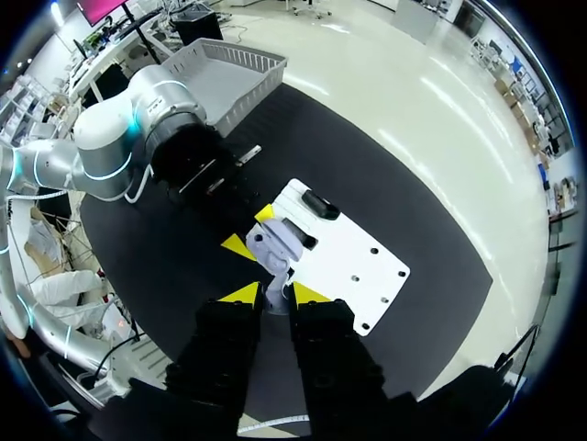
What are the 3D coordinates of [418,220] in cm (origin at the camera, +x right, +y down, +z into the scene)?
(27.9, 1.1, 32.8)

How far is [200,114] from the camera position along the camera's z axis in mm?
213

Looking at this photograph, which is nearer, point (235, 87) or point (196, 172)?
point (196, 172)

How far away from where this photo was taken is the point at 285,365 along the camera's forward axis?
287 millimetres

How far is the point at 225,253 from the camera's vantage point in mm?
329

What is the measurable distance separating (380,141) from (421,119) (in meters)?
0.19

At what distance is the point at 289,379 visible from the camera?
279 millimetres

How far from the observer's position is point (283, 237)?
172 mm

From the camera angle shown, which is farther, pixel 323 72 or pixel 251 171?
pixel 323 72

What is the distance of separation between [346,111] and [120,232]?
595mm

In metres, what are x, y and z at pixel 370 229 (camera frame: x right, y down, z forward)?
(0.159, 0.027, 0.329)

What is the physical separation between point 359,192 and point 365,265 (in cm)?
13.3

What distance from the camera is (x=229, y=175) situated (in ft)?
0.66

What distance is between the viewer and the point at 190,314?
1.014 feet

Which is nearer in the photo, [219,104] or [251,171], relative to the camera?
[251,171]

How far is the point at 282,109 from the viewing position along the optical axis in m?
0.38

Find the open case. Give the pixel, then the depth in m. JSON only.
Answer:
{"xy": [272, 246], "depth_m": 0.178}

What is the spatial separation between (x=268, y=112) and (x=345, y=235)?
0.976ft
